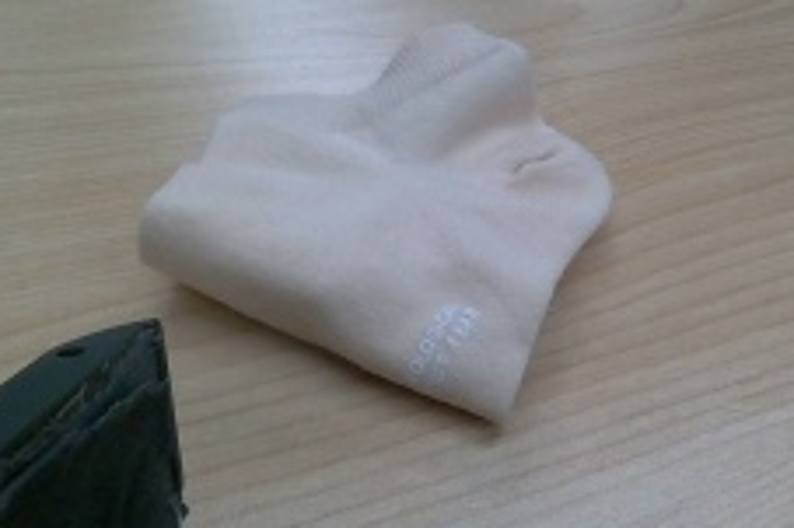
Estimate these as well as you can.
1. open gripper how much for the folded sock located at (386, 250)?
8.4 centimetres
